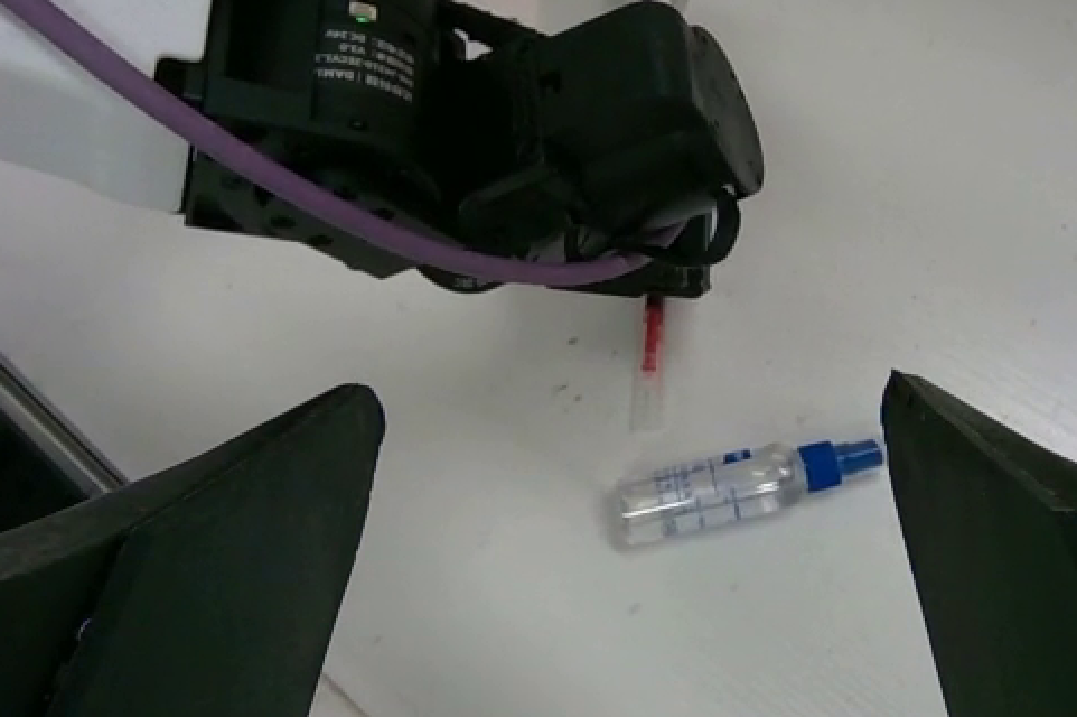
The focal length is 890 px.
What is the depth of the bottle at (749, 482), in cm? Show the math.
Physical span ≈ 3.1 cm
Edges: (742, 452), (757, 515)
Apparent span = √((757 − 742)² + (515 − 452)²) = 65 px
Distance from the camera = focal length × physical span / apparent span = 890 × 3.1 / 65 = 42.4 cm
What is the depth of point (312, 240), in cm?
25.9
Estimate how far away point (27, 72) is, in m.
0.199
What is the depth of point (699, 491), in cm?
41.5
